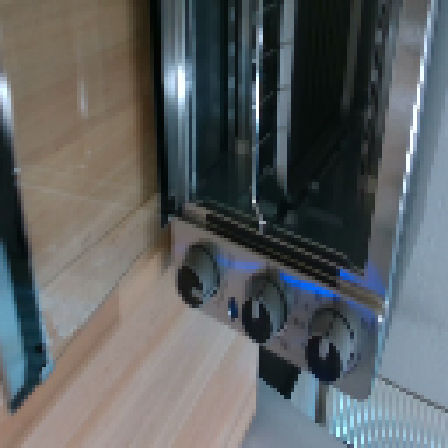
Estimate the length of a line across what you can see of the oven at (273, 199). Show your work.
True size ≈ 20.4 cm
Opposite edges: (162, 199), (404, 199)
Size in pixels = 404 - 162 = 242 px
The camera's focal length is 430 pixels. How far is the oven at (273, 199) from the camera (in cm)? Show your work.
Distance = focal length × true size / size in pixels = 430 × 20.4 / 242 = 36.2 cm
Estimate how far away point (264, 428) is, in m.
0.829
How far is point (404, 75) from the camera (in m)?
0.279
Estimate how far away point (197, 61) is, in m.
0.381
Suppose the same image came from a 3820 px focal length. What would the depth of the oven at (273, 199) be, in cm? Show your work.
Distance = focal length × true size / size in pixels = 3820 × 20.4 / 242 = 322.0 cm
